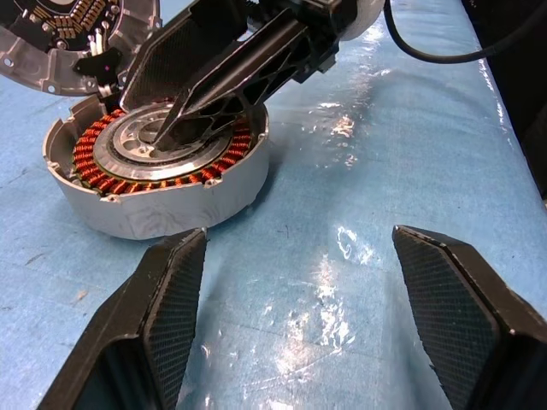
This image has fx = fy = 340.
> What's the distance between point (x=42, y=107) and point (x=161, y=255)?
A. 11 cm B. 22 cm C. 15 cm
B. 22 cm
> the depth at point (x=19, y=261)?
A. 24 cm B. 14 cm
B. 14 cm
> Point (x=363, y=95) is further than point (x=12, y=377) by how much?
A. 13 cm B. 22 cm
A. 13 cm
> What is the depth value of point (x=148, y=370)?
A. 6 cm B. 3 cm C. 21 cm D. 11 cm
A. 6 cm
